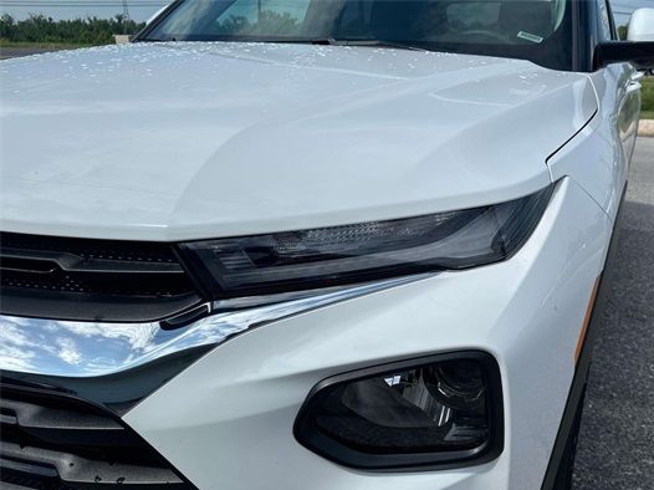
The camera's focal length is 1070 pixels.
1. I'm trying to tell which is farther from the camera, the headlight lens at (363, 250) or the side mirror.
the side mirror
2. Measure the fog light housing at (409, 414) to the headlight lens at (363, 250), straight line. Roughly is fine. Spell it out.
twenty-two centimetres
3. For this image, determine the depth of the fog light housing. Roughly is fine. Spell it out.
one hundred thirty-six centimetres
